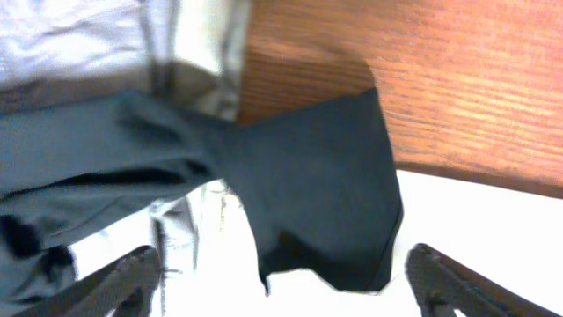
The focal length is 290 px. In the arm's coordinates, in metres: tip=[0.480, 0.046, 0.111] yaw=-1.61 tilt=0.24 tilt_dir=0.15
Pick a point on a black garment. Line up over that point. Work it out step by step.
Black garment: pixel (104, 154)
Spot straight below the gripper: (290, 174)
Error right in the image ≈ -0.113 m
Error up in the image ≈ 0.018 m
Image right, in the arm's axes = (cos(yaw), sin(yaw)) = (cos(-1.61), sin(-1.61)) = (-0.039, -0.999)
Image up, in the arm's axes = (-sin(yaw), cos(yaw)) = (0.999, -0.039)
Move = error right × image right + error up × image up = -0.113 × (-0.039, -0.999) + 0.018 × (0.999, -0.039) = (0.022, 0.112) m
Target = tip + move = (0.480, 0.046) + (0.022, 0.112) = (0.502, 0.158) m
Distance to move = √(0.022² + 0.112²) = 0.114 m
Lined up to begin with (within 0.02 m)? 0.114 ≥ 0.02, so no
